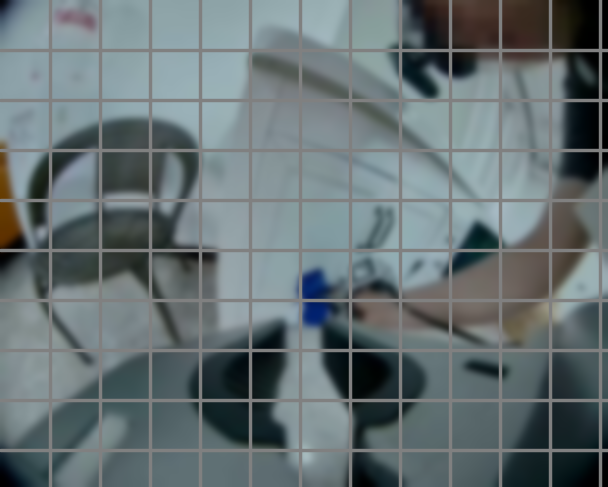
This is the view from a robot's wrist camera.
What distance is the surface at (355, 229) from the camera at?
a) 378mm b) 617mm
a
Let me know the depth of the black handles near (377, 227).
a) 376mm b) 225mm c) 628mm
a
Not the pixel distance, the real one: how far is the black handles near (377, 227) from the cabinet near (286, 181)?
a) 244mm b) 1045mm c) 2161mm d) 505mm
a
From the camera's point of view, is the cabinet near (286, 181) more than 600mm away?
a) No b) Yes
a
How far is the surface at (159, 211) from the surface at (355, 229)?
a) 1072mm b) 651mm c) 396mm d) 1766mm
b
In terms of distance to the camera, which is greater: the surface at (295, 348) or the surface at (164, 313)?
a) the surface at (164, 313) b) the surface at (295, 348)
b
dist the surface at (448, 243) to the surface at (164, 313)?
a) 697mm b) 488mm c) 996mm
c
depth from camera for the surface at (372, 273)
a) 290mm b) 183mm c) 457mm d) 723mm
a
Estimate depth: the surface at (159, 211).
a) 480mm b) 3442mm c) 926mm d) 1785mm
a
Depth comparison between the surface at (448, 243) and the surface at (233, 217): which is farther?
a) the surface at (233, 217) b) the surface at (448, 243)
b
